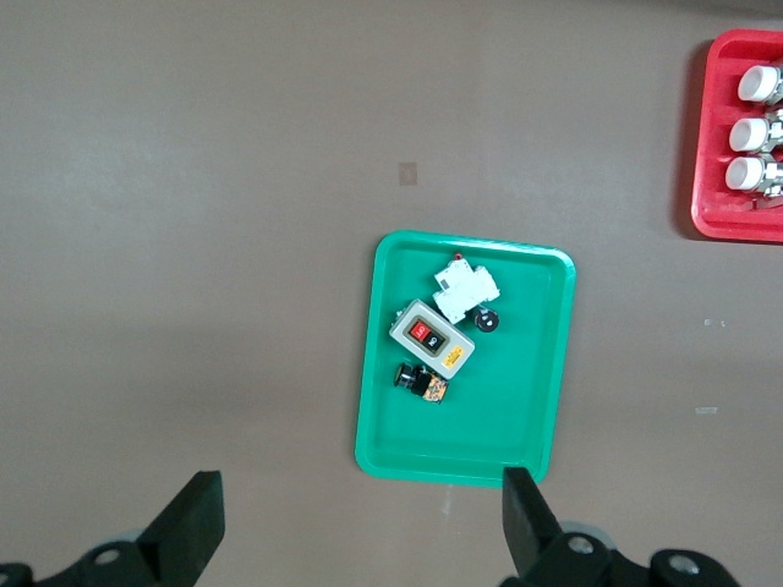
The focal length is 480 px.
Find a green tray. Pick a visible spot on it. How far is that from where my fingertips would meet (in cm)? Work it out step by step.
Where the fingertips would meet: pixel (365, 478), depth: about 16.4 cm
Green tray: pixel (493, 422), depth: about 65.9 cm
Forward = object depth - fingertip depth = 65.9 - 16.4 = 49.5 cm
Right of the fingertips: about 14.7 cm
Down from the fingertips: about 11.0 cm
Total distance = sqrt(forward^2 + right^2 + down^2) = sqrt(49.5^2 + 14.7^2 + 11.0^2) = 52.8 cm
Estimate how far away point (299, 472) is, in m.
0.66
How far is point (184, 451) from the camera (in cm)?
65.0
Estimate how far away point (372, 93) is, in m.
0.61
